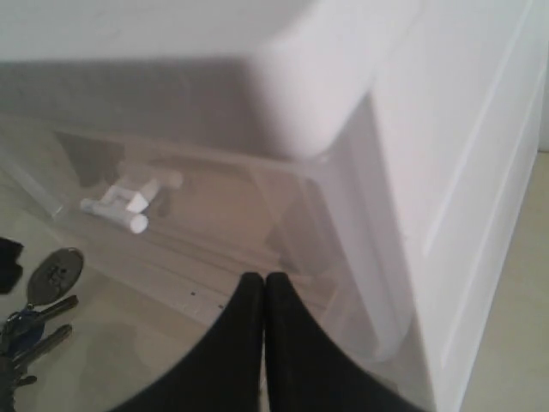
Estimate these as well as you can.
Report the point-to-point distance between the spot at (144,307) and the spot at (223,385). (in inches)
11.9
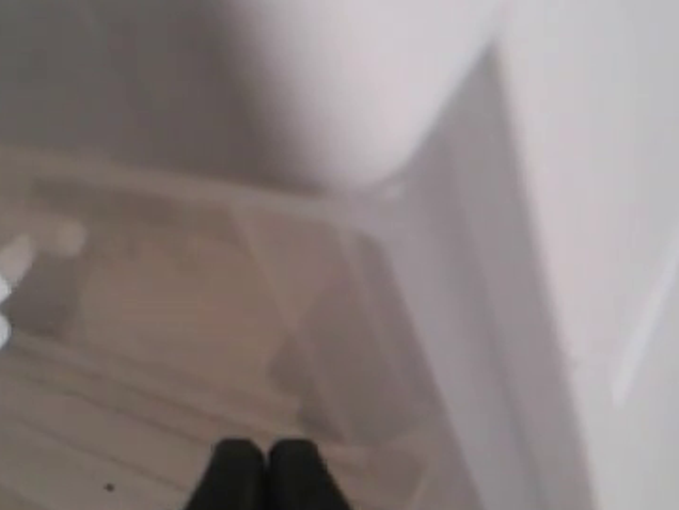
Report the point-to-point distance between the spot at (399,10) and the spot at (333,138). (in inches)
0.4
